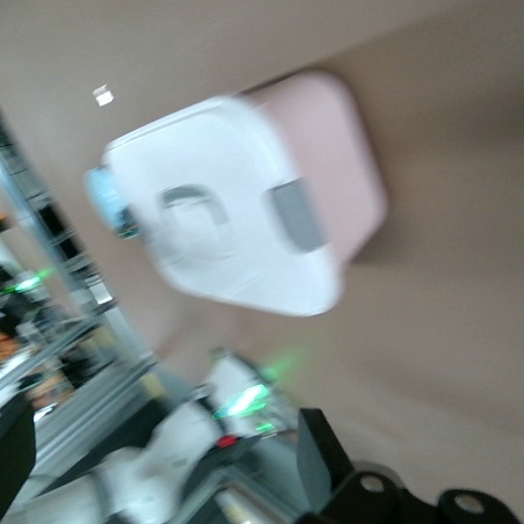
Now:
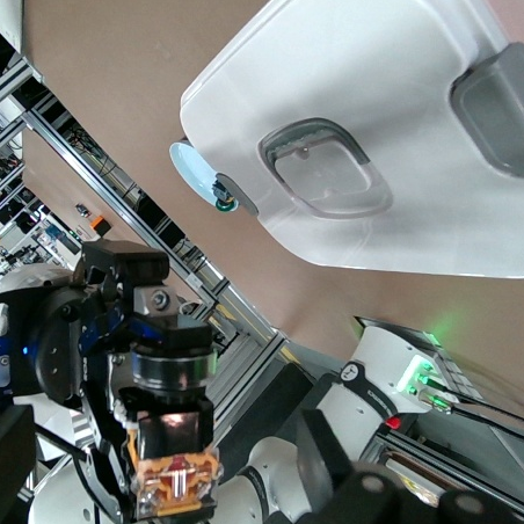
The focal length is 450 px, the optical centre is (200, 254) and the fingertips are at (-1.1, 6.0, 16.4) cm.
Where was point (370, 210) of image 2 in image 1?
[224, 255]
